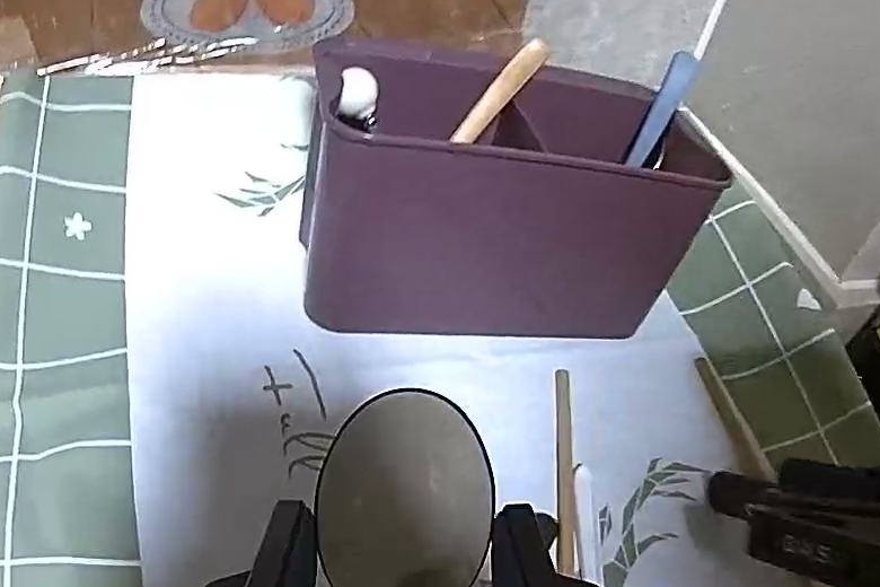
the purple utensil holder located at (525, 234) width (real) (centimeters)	12.2
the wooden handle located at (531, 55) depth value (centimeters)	30.1
